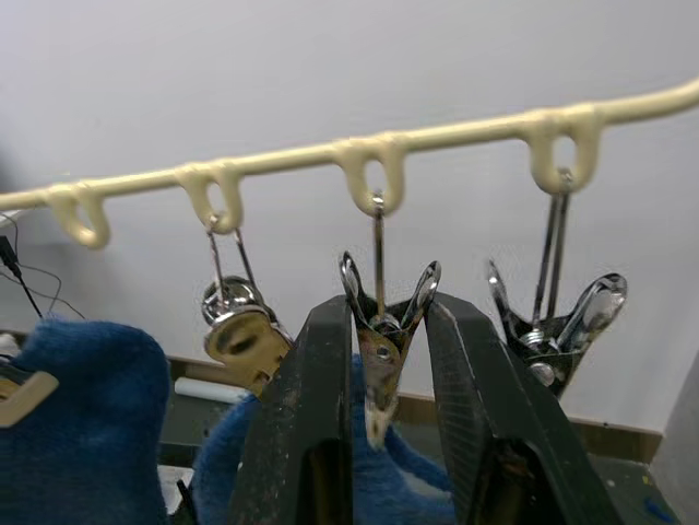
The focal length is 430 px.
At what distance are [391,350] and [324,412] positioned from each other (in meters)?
0.044

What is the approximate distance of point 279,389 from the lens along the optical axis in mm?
70

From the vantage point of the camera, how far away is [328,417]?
0.063 m

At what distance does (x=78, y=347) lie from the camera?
16.2cm

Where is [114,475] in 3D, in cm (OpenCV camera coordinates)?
(-10.0, 9.2, 17.7)

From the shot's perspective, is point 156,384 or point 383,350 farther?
point 156,384

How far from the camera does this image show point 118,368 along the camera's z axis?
173 millimetres

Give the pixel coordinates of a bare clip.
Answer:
(556, 339)

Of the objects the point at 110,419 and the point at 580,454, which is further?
the point at 110,419

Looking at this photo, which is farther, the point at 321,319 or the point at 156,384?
the point at 156,384

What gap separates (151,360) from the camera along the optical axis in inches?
7.17

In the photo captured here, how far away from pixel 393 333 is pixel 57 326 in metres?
0.135

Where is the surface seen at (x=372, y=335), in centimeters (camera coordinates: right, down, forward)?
(0.6, 1.9, 10.2)

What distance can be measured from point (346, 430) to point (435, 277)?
5.2 centimetres

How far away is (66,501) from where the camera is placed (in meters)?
0.175

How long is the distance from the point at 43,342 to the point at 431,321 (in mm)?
144

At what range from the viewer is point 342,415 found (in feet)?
0.208

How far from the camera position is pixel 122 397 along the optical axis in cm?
17.5
